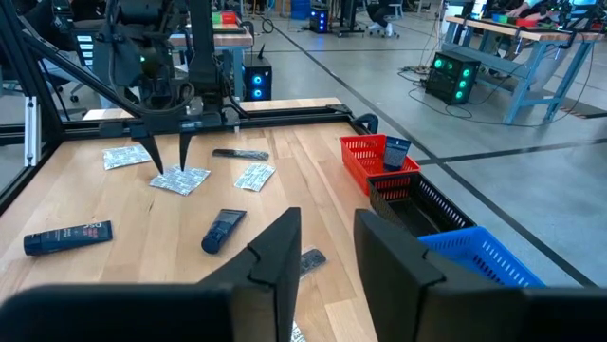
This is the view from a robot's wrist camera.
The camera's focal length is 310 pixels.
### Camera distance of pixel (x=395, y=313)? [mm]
73 mm

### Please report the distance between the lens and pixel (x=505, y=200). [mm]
1957 mm

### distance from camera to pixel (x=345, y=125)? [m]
0.855 m

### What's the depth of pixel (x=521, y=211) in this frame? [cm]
187.3 cm

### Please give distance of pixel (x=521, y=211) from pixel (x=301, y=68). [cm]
317.8 cm

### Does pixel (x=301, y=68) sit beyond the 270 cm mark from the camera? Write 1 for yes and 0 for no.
1

